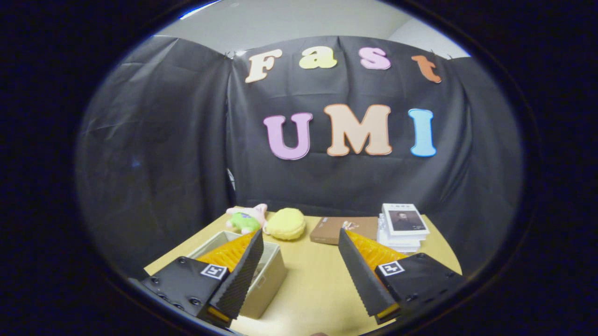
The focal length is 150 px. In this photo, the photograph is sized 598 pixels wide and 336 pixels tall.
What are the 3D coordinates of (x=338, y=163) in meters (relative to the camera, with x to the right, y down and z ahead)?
(0.210, -0.072, 0.871)

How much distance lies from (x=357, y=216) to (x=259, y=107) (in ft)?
3.48

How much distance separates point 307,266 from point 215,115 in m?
1.07

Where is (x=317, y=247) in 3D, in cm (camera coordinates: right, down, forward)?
(5.7, 32.6, 53.2)

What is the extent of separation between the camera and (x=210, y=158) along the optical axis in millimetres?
838

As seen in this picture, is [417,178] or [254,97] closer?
[417,178]

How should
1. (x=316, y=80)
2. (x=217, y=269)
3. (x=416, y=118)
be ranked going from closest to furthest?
(x=217, y=269)
(x=416, y=118)
(x=316, y=80)

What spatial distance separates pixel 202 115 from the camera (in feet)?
2.38

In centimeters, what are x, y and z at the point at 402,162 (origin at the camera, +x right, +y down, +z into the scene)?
(57.1, -7.8, 74.6)

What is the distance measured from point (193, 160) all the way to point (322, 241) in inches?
32.01

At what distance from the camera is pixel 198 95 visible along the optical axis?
644 mm

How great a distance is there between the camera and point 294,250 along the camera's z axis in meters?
0.52

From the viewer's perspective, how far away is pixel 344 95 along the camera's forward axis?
2.442ft

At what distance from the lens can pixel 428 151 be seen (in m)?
0.67

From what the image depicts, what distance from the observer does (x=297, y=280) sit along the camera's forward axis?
1.219ft

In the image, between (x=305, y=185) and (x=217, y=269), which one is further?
(x=305, y=185)

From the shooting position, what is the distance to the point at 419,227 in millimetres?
416

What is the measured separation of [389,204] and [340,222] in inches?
10.49

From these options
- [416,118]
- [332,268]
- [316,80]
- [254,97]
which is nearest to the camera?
[332,268]

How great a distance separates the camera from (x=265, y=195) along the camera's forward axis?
3.541ft

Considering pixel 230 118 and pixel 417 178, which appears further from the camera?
pixel 230 118

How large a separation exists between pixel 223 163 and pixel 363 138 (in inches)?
35.81

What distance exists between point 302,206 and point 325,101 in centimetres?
78.7
